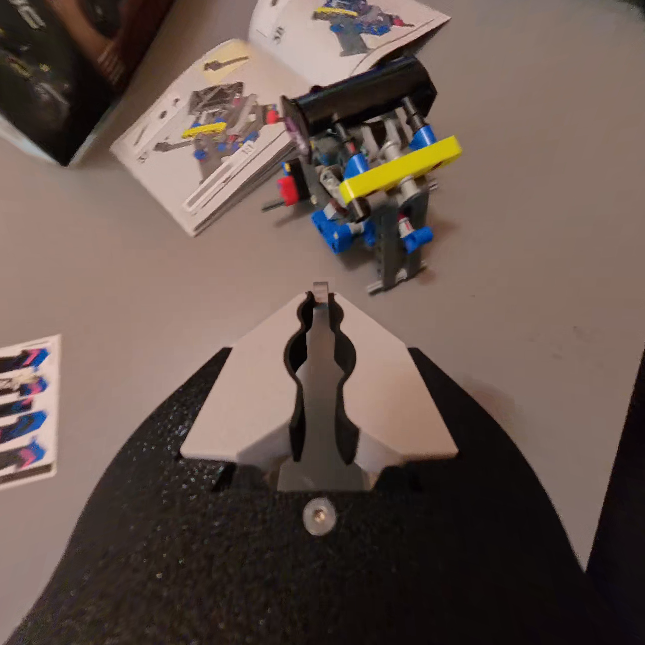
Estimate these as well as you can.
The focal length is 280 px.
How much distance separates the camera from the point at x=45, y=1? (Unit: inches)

Somewhere near 6.4 in.

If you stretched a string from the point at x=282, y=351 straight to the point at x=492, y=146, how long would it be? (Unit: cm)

roughly 20.4 cm

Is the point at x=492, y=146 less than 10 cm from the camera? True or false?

false

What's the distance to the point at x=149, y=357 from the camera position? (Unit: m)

Maybe 0.163 m.

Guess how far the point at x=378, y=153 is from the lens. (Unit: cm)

Maybe 12.1 cm.

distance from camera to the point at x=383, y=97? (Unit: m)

Maybe 0.117 m.

